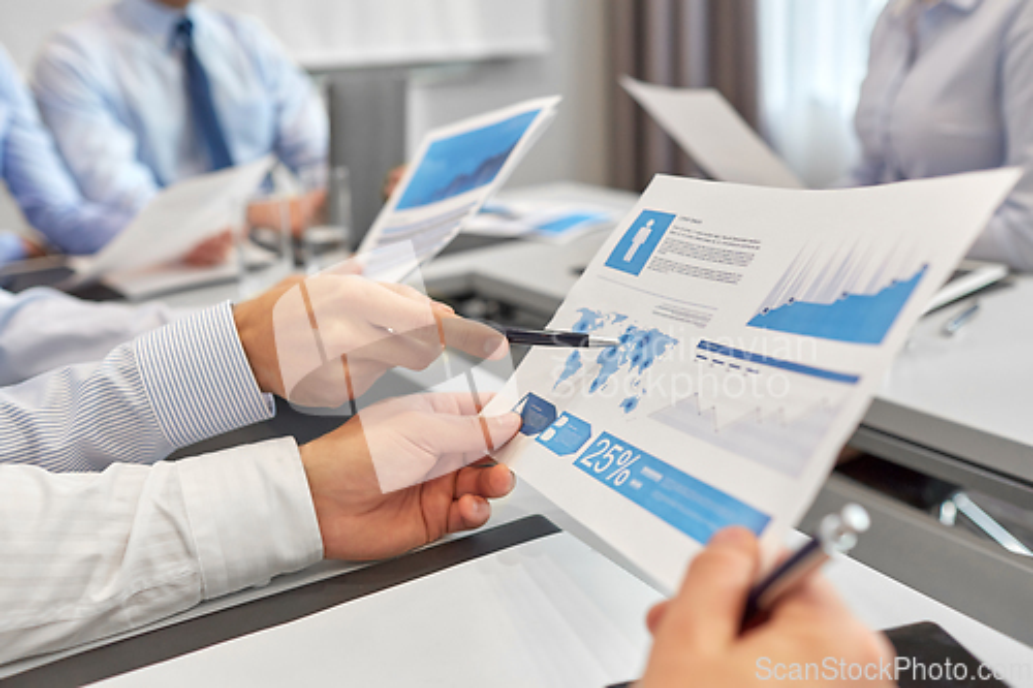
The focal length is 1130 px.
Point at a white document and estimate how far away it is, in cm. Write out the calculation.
Pixel: (730, 352)
Opposite edges: (548, 496), (1015, 170)
Size in pixels = √((1015 − 548)² + (496 − 170)²) = 570 px
True size ≈ 28.4 cm
Depth = focal length × true size ÷ size in pixels = 1130 × 28.4 ÷ 570 = 56.3 cm
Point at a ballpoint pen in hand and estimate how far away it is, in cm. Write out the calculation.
Pixel: (808, 558)
Opposite edges: (742, 616), (866, 511)
Size in pixels = √((866 − 742)² + (616 − 511)²) = 162 px
True size ≈ 6.2 cm
Depth = focal length × true size ÷ size in pixels = 1130 × 6.2 ÷ 162 = 43.2 cm
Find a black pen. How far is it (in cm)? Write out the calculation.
Pixel: (552, 337)
Opposite edges: (480, 321), (618, 346)
Size in pixels = √((618 − 480)² + (346 − 321)²) = 140 px
True size ≈ 8.1 cm
Depth = focal length × true size ÷ size in pixels = 1130 × 8.1 ÷ 140 = 65.4 cm
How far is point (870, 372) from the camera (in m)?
0.495
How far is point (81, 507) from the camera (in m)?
0.605
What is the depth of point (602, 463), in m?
0.585
